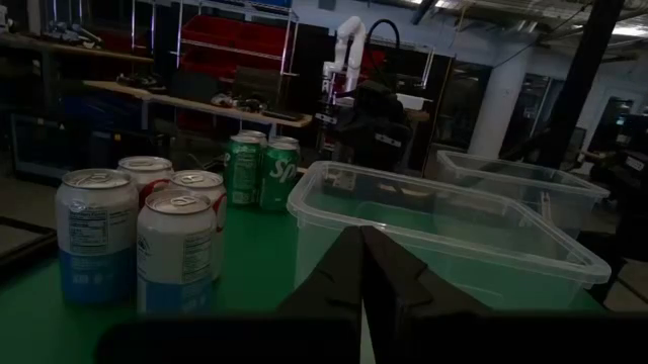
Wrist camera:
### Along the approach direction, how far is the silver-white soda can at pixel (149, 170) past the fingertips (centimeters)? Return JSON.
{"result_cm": 24.7}

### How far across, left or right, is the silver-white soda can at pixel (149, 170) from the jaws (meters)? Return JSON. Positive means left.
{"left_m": 0.207}

